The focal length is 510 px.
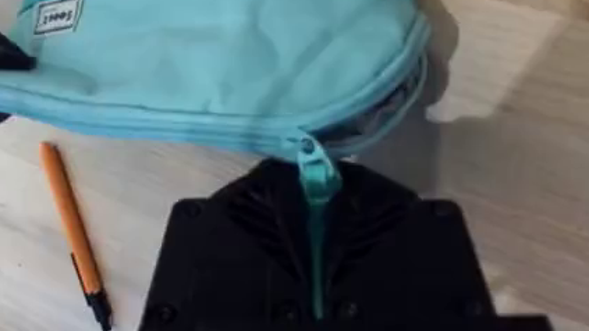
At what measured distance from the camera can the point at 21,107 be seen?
22.8 centimetres

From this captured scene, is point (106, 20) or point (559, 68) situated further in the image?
point (106, 20)

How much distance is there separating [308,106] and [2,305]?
0.385m

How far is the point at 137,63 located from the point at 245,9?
5.3 cm

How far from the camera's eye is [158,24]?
0.227 meters

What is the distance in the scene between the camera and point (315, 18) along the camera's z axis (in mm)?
201

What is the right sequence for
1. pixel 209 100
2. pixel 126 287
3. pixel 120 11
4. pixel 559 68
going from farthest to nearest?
1. pixel 126 287
2. pixel 120 11
3. pixel 559 68
4. pixel 209 100

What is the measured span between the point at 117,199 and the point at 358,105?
220 mm

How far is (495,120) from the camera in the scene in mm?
235

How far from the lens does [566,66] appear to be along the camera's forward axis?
0.215 metres

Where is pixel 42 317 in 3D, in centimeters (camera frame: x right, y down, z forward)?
(-20.4, 12.3, 42.9)

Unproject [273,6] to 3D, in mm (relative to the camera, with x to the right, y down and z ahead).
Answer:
(-9, -68, 212)

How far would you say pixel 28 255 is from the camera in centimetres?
41.2

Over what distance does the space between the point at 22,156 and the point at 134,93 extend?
0.716 feet

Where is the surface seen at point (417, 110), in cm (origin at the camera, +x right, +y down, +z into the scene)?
(6.1, -2.7, 24.9)

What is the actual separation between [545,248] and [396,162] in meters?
0.082

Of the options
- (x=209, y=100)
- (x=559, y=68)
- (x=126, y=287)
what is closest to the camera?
(x=209, y=100)

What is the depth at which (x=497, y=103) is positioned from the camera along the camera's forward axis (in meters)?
0.232

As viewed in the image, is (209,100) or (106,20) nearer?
(209,100)

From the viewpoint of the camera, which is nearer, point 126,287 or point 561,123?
point 561,123

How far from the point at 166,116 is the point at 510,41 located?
15.2cm

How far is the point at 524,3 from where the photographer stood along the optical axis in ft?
0.703

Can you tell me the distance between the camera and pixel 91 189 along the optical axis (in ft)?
1.185
